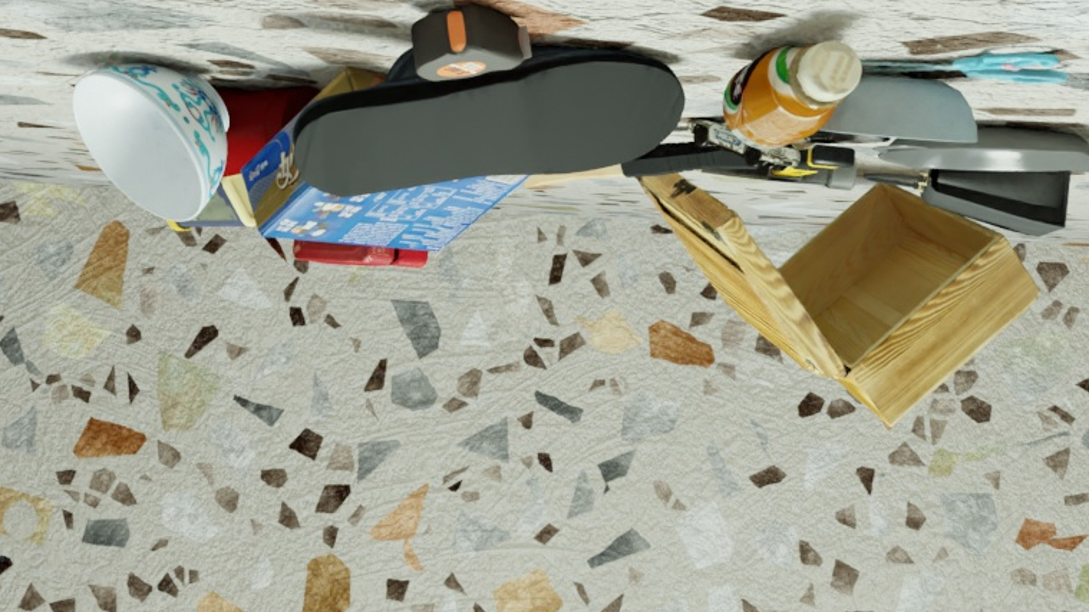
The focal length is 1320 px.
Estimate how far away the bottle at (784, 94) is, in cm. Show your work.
Opposite edges: (732, 131), (854, 50)
Real size ≈ 8.9 cm
Apparent size = √((854 − 732)² + (131 − 50)²) = 146 px
Distance from the camera = focal length × real size ÷ apparent size = 1320 × 8.9 ÷ 146 = 80.5 cm
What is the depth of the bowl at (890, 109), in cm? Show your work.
Opposite edges: (822, 126), (976, 140)
Real size ≈ 10.4 cm
Apparent size = √((976 − 822)² + (140 − 126)²) = 155 px
Distance from the camera = focal length × real size ÷ apparent size = 1320 × 10.4 ÷ 155 = 88.6 cm
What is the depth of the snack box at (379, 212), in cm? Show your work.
Opposite edges: (223, 189), (526, 176)
Real size ≈ 25.7 cm
Apparent size = √((526 − 223)² + (189 − 176)²) = 303 px
Distance from the camera = focal length × real size ÷ apparent size = 1320 × 25.7 ÷ 303 = 112.0 cm
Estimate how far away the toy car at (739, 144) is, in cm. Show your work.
Opposite edges: (689, 126), (801, 163)
Real size ≈ 10.5 cm
Apparent size = √((801 − 689)² + (163 − 126)²) = 118 px
Distance from the camera = focal length × real size ÷ apparent size = 1320 × 10.5 ÷ 118 = 117.5 cm
